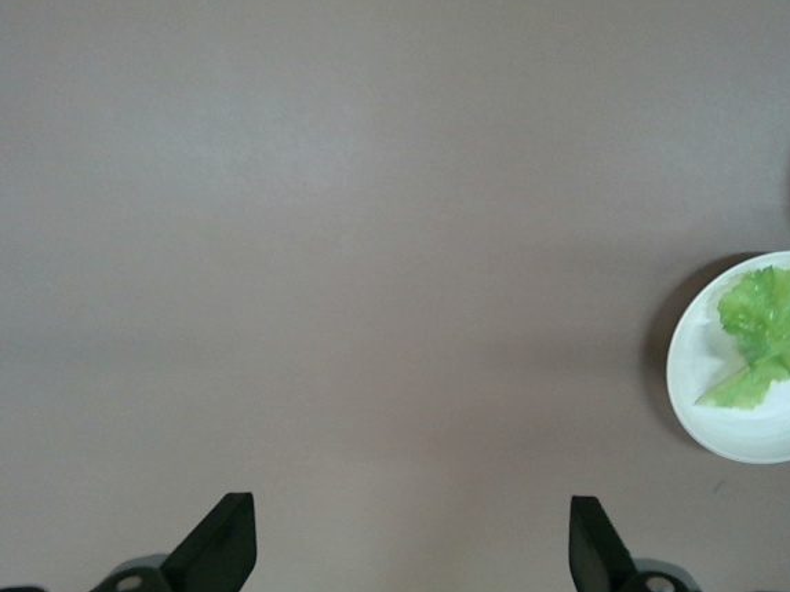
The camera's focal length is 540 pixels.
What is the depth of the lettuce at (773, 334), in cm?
56.3
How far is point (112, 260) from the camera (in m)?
0.55
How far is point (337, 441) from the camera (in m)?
0.59
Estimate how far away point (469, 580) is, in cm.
63.0
